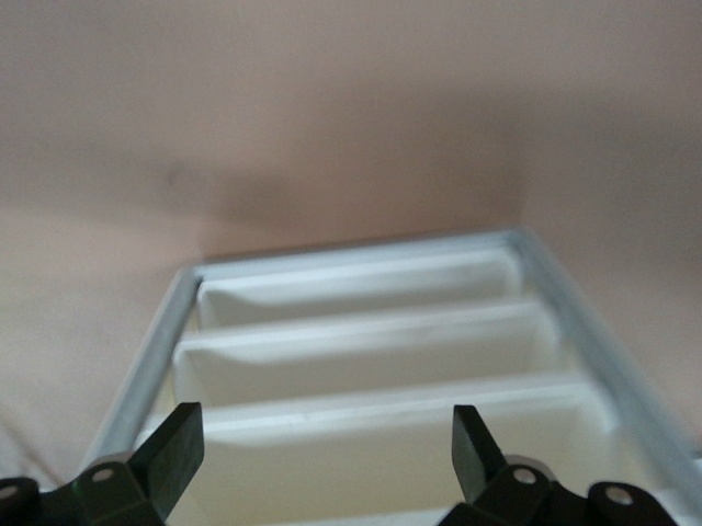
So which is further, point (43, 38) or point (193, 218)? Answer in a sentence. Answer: I think point (193, 218).
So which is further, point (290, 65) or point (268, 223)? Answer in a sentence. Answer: I think point (268, 223).
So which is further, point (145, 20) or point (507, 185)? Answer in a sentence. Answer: I think point (507, 185).
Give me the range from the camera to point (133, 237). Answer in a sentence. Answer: I'd say 13.5 inches.
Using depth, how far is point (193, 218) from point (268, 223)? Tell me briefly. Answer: Approximately 2.3 inches.
